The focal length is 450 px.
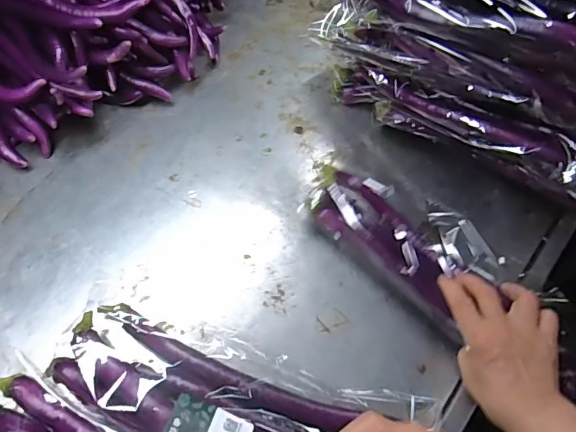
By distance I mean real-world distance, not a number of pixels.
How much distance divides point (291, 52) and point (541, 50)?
0.427m

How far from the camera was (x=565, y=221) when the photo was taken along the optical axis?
2.105 feet

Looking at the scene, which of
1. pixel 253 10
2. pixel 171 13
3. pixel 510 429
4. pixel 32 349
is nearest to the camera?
pixel 510 429

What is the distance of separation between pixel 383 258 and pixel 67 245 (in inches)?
16.42

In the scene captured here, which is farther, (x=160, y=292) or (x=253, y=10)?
(x=253, y=10)

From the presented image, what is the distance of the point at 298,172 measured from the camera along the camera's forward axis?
671 millimetres

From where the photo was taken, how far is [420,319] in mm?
577

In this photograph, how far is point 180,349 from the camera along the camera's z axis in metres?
0.514

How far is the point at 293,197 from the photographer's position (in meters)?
0.645

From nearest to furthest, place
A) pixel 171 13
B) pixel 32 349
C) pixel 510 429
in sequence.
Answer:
pixel 510 429, pixel 32 349, pixel 171 13

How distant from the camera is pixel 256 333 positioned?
555 millimetres

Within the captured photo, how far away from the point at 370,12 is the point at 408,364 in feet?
1.482

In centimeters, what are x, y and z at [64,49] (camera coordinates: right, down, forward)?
(-32.5, -24.2, 59.7)

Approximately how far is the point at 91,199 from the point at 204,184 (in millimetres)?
165

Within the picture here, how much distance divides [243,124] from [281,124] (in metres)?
0.062

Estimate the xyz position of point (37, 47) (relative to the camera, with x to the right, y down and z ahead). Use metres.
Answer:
(-0.363, -0.244, 0.592)

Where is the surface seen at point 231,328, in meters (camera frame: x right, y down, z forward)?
(-0.071, 0.132, 0.556)

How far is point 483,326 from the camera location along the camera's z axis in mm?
487

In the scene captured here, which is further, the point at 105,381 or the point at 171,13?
the point at 171,13

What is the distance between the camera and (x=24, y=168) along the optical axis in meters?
0.647

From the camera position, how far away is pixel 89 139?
683mm

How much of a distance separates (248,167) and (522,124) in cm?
37.2

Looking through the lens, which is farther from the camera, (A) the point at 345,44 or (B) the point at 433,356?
(A) the point at 345,44
